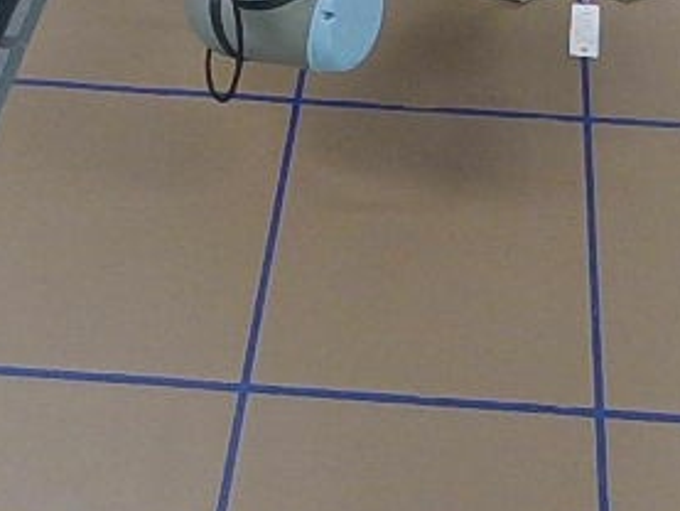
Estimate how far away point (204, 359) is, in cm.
103.7
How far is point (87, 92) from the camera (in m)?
1.260
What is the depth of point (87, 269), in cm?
110.4
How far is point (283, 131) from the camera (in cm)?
122.3
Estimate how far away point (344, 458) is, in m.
0.977
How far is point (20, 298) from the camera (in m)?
1.083
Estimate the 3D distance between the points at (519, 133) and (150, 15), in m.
0.573
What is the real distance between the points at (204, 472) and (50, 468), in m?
0.165
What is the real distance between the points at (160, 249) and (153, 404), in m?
0.194
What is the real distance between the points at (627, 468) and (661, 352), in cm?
14.1
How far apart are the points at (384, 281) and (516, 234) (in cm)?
17.6
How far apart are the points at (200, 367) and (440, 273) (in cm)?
29.9
